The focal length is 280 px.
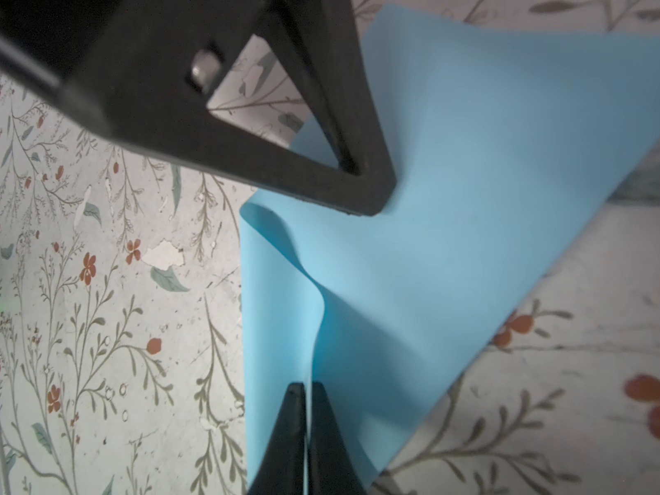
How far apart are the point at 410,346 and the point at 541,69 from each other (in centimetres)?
8.8

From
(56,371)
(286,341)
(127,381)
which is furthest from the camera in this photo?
(56,371)

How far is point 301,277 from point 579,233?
0.084 meters

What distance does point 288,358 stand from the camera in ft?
0.343

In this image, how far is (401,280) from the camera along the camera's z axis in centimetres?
9.4

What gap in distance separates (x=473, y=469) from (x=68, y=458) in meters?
0.205

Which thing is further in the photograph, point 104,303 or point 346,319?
point 104,303

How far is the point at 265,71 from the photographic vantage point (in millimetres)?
134

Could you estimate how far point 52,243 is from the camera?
0.190 m

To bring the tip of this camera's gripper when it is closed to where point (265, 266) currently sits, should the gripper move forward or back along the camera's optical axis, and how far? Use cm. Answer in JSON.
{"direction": "forward", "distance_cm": 1.9}

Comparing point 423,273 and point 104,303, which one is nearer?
point 423,273

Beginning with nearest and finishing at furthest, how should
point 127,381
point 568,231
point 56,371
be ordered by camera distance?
point 568,231
point 127,381
point 56,371

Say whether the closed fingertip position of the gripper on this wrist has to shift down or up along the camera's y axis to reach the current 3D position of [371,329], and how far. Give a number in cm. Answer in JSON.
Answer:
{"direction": "up", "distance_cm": 2.3}

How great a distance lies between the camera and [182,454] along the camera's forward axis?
0.386 ft

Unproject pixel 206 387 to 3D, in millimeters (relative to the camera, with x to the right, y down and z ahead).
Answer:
(-55, 58, 118)

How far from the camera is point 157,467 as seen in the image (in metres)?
0.122

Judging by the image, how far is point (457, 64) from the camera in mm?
97

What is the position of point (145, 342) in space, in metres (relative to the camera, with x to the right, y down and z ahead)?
(-0.096, 0.046, 0.137)

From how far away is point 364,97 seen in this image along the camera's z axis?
0.077m

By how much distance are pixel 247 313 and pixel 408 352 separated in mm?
64

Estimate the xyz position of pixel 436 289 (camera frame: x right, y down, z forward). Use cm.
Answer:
(3.3, 1.2, 9.0)

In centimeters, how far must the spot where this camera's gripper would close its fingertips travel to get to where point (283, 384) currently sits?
1.3

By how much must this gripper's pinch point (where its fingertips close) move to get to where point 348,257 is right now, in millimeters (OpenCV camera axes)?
(15, -45, 7)

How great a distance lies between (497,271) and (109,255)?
0.199 metres

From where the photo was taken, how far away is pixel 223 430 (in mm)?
112

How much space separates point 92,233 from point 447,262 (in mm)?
212
